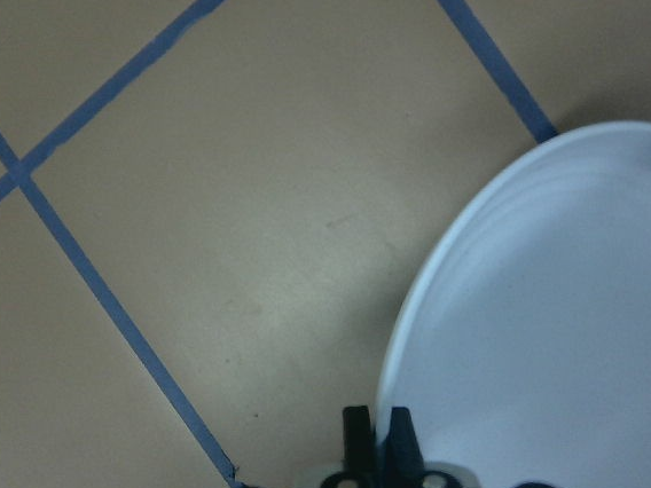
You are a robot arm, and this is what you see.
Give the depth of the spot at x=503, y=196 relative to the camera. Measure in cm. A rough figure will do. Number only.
17
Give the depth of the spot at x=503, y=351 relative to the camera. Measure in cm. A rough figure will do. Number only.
19
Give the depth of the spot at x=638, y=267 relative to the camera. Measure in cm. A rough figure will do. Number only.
19
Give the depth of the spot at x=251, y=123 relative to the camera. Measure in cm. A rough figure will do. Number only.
27
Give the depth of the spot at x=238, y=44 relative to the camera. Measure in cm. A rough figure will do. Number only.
27
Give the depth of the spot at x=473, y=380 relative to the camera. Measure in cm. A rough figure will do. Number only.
18
